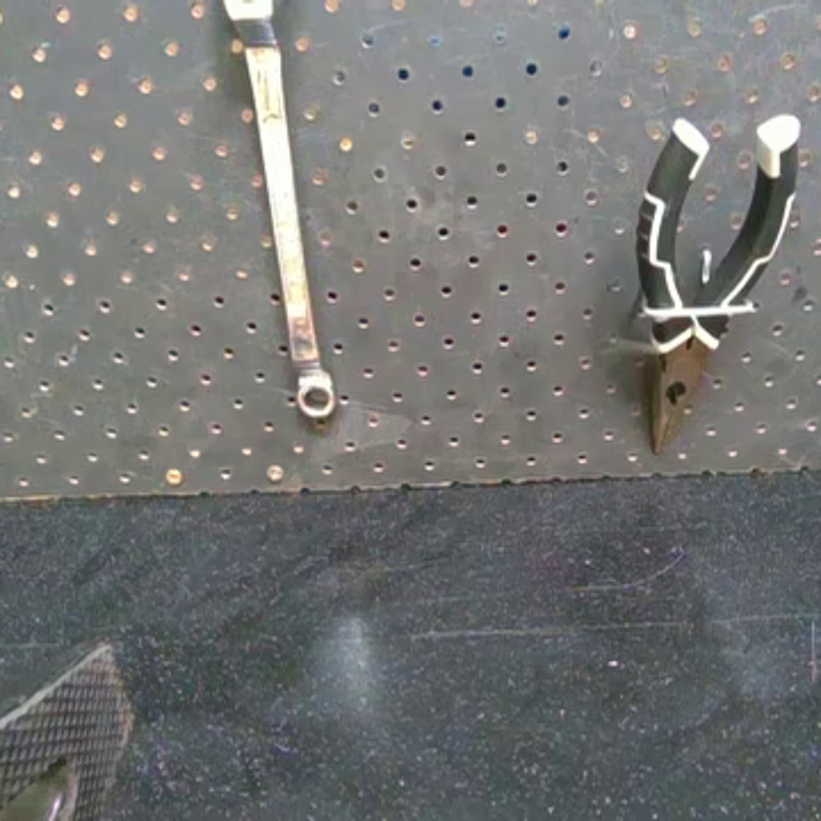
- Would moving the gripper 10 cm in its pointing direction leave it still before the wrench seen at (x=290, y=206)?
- yes
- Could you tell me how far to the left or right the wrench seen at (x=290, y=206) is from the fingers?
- left by 89 mm
